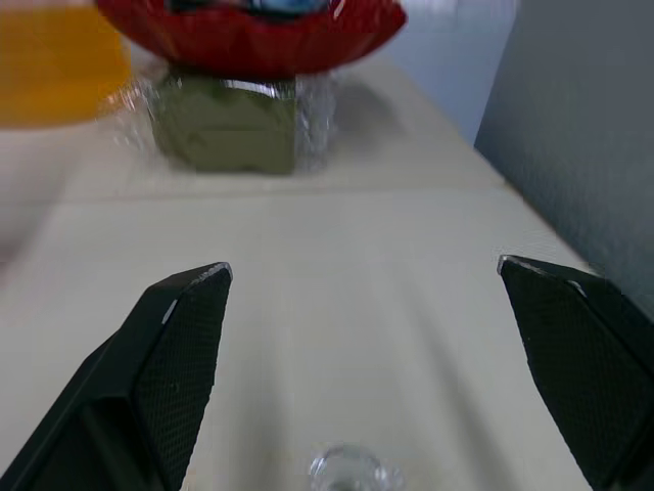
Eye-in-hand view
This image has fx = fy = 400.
Of the spot at (105, 358) and the spot at (127, 116), which one is farther from the camera? Tell me briefly.
Answer: The spot at (127, 116) is the farther one.
How far is the spot at (467, 410) from me, looking through this camera? No need to be exact. Tell me briefly.
Answer: The depth is 159 mm.
Are the camera and the spot at (288, 70) separated by more than 700 mm? Answer yes or no.
Answer: No.
